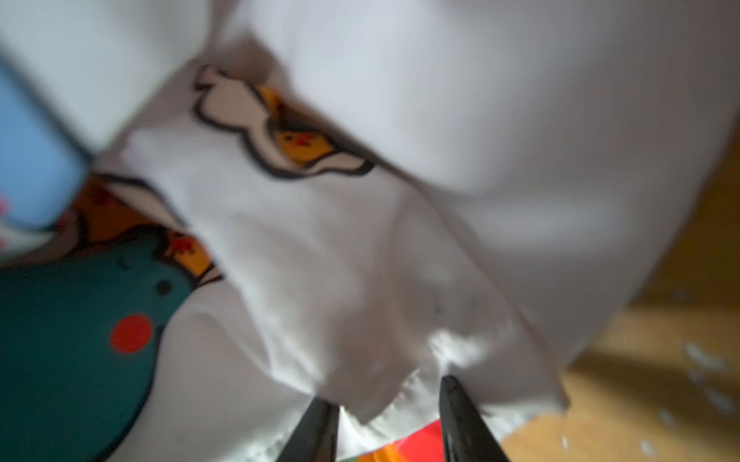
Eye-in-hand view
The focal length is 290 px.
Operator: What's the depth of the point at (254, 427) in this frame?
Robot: 8.6 cm
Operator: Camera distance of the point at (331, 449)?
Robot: 7.7 cm
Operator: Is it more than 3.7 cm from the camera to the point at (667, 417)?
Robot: yes
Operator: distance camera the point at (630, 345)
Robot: 6.7 cm
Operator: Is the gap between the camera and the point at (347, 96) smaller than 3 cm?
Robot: no
